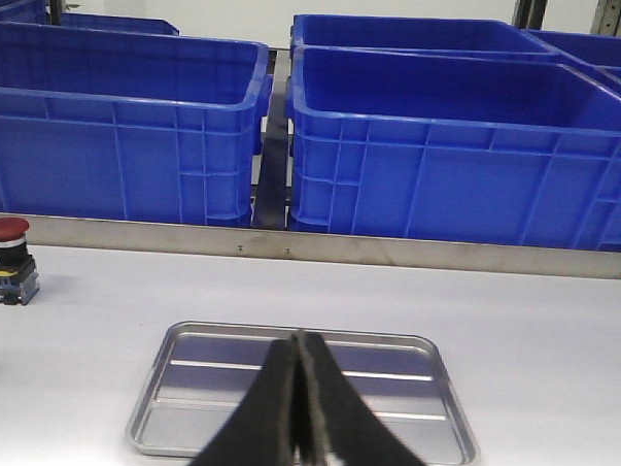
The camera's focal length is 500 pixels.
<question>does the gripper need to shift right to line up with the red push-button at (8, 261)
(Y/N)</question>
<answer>N</answer>
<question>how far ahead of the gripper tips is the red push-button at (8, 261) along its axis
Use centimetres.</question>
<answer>30.2 centimetres</answer>
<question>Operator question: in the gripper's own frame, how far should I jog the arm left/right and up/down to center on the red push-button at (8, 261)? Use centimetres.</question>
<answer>left: 24.0 centimetres, down: 10.0 centimetres</answer>
